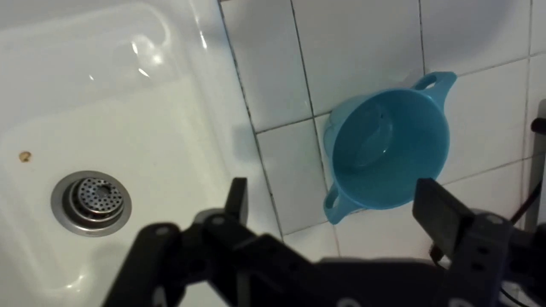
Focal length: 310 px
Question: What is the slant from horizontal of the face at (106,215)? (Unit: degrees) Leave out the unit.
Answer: 1

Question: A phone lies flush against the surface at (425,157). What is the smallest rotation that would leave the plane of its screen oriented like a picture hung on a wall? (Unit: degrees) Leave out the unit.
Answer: 14

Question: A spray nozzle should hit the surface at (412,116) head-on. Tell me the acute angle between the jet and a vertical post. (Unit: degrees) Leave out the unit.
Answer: 79

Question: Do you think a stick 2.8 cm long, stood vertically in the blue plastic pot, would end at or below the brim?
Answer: yes

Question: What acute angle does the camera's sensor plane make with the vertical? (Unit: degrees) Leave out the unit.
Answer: 69

